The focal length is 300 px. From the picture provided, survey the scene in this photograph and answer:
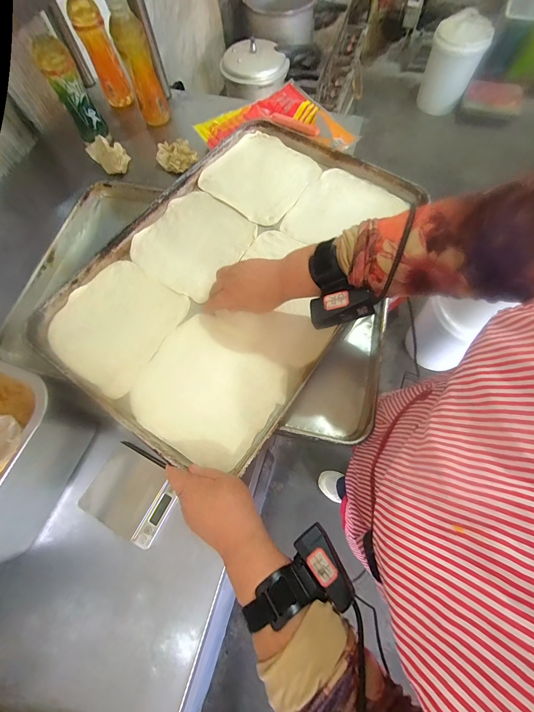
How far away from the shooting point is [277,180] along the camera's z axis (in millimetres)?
570

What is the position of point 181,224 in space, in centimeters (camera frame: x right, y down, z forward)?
(-15.5, -23.8, 54.4)

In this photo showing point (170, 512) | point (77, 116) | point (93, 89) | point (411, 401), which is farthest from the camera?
point (93, 89)

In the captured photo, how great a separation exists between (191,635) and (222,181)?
719 mm

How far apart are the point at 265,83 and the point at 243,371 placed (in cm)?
138.5

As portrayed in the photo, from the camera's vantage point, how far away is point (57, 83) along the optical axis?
0.632m

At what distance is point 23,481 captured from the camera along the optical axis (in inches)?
15.93

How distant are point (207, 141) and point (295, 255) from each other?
1.710ft

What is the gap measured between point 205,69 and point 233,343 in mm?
1591

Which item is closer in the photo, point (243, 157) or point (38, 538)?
point (38, 538)

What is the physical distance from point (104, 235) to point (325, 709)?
724 mm

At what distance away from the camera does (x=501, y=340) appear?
211 mm

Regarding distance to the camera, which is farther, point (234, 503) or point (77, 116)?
point (77, 116)

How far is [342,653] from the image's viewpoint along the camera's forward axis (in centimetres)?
24.1

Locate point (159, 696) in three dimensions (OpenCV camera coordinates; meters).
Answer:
(-0.131, 0.417, 0.364)

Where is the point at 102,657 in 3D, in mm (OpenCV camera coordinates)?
(-206, 377, 374)

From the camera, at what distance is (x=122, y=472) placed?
0.445 m

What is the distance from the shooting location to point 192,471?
0.355 meters

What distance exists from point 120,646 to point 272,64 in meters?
1.783

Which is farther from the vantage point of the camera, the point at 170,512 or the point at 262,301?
the point at 170,512

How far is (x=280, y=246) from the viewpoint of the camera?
1.664 feet

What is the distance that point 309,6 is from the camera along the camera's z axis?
1.339 metres

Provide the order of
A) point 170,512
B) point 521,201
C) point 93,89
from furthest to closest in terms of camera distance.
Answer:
point 93,89 > point 170,512 > point 521,201
